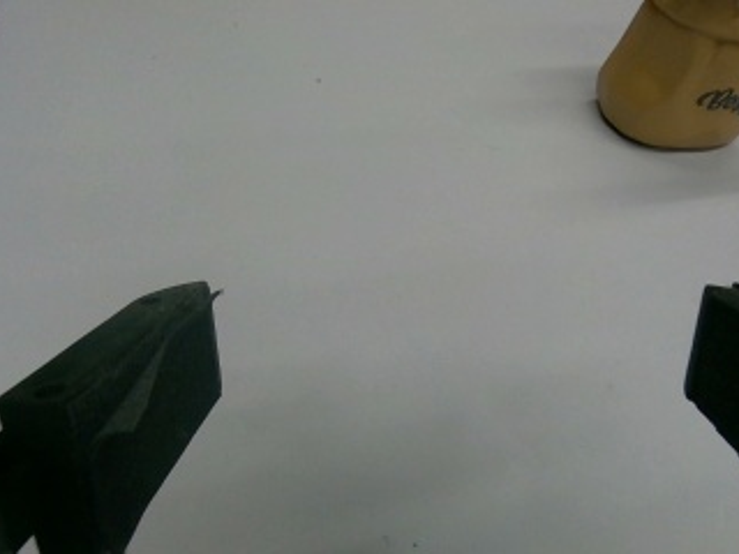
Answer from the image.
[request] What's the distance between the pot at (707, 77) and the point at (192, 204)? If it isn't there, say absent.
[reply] About 23.9 cm
